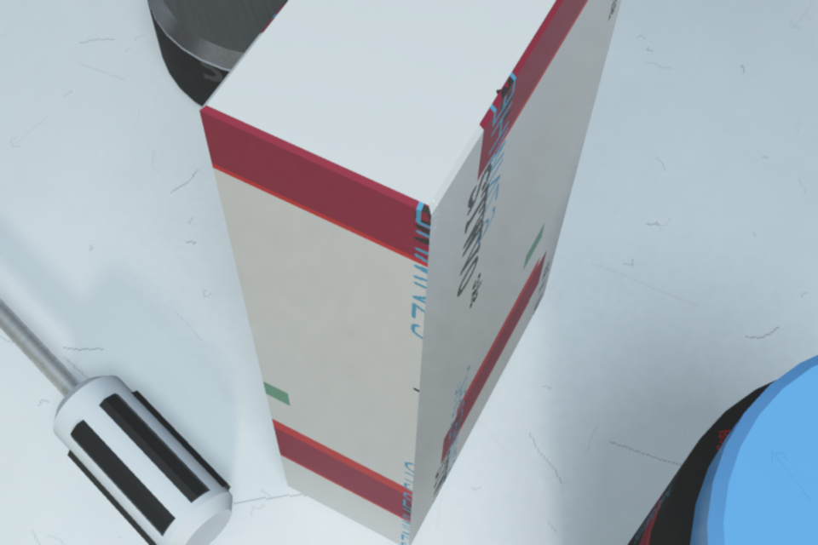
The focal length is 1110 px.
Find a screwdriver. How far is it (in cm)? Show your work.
Position in the image: (130, 451)
Edges: (69, 455), (135, 391)
Size in the image = sqrt((135 - 69)^2 + (455 - 391)^2) = 92 px
Real size ≈ 2.3 cm
Distance from the camera = focal length * real size / size in the image = 1110 * 2.3 / 92 = 27.8 cm
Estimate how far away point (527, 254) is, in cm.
25.5
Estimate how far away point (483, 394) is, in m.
0.294
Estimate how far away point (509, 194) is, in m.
0.198
